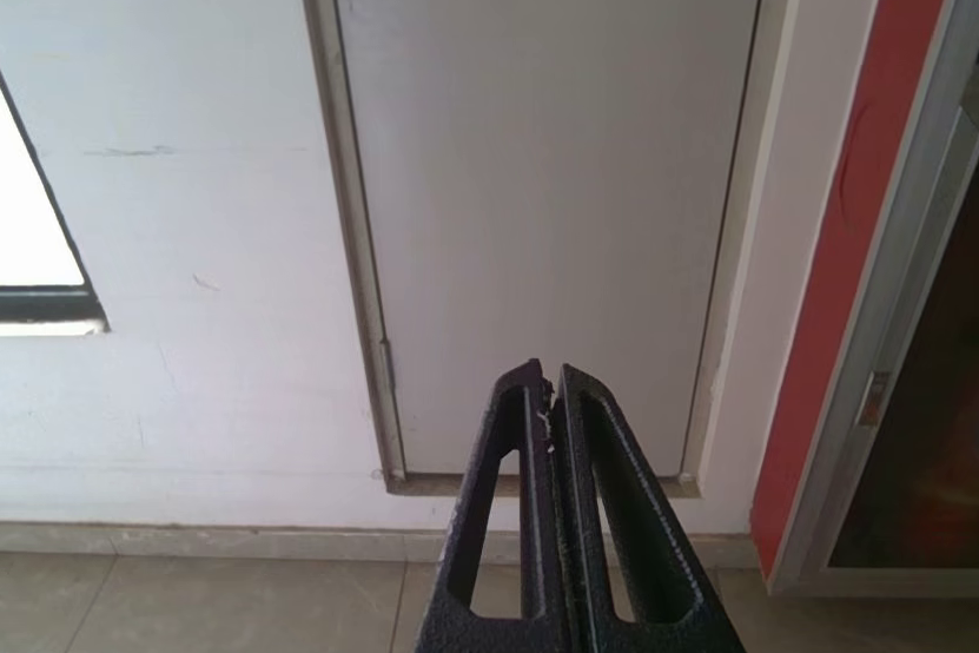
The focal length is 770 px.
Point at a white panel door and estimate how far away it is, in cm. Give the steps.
Location: (538, 226)
Endpoints: (350, 242), (718, 242)
Apparent span = 718 - 350 = 368 px
Physical span ≈ 52.8 cm
Depth = focal length · physical span / apparent span = 770 · 52.8 / 368 = 110.5 cm
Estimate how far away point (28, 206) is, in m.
1.178
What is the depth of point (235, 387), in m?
1.281
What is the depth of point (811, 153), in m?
0.964
